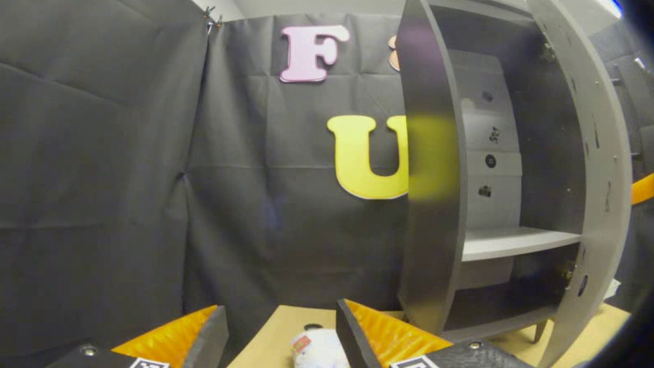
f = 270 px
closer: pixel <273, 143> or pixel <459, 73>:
Pixel <459, 73>
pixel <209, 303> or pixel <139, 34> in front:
Pixel <139, 34>
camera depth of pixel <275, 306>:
936 mm
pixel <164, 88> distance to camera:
797 mm
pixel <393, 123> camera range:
950 mm
